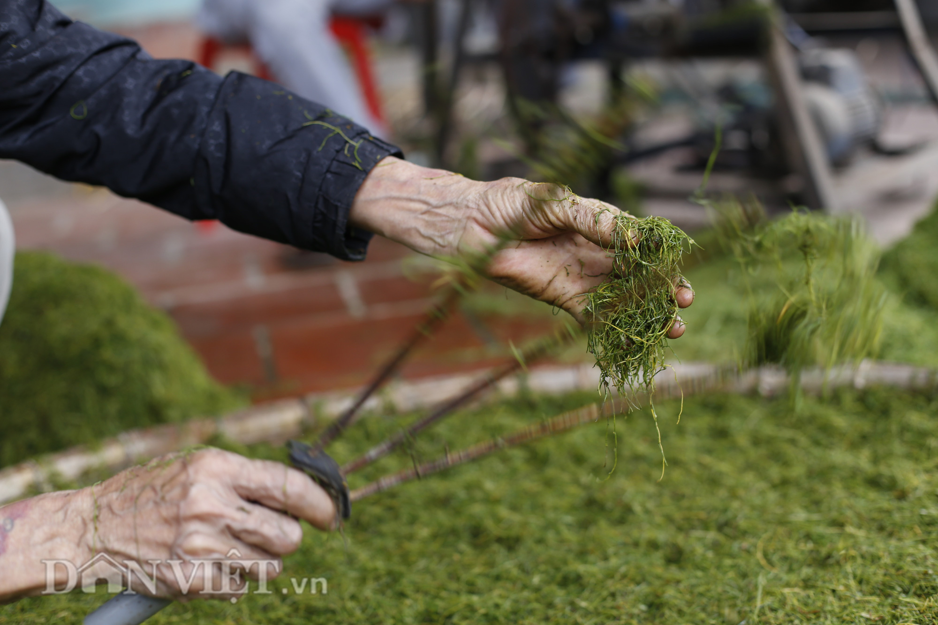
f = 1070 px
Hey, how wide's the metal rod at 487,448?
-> 0.007 m
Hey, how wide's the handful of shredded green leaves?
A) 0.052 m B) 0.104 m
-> A
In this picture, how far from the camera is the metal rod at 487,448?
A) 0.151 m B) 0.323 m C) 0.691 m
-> C
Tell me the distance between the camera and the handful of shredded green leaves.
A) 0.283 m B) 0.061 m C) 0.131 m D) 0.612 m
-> D
